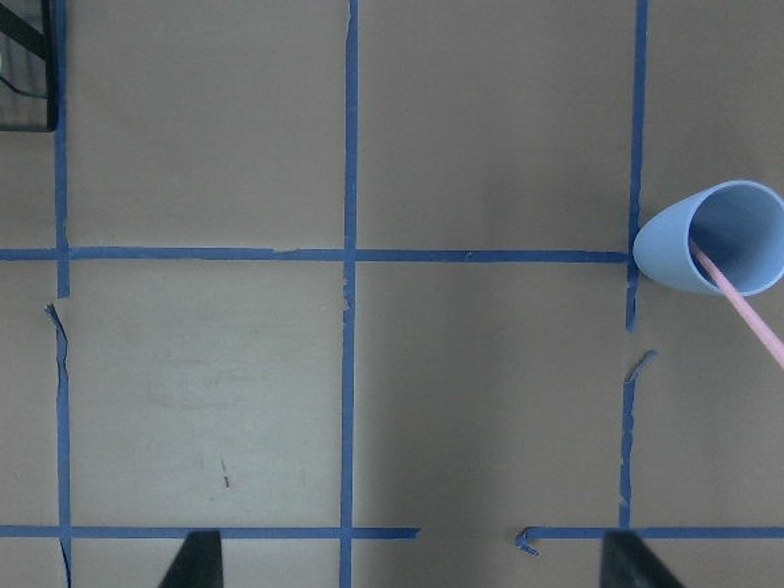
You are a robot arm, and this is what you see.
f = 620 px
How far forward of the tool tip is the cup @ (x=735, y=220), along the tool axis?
It's 314 millimeters.
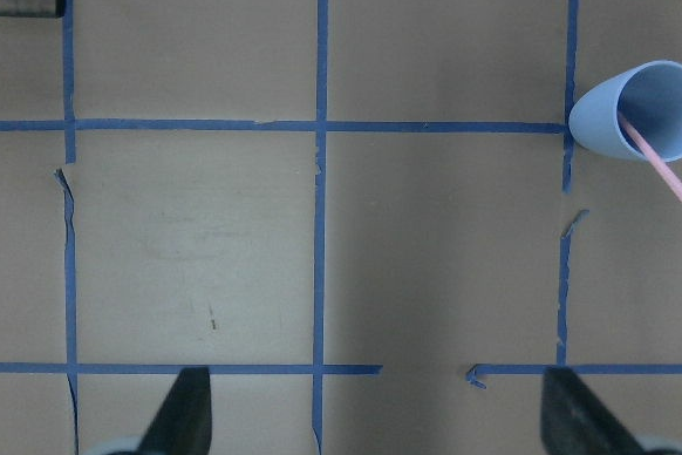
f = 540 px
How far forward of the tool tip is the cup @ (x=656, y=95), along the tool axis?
It's 314 millimeters.
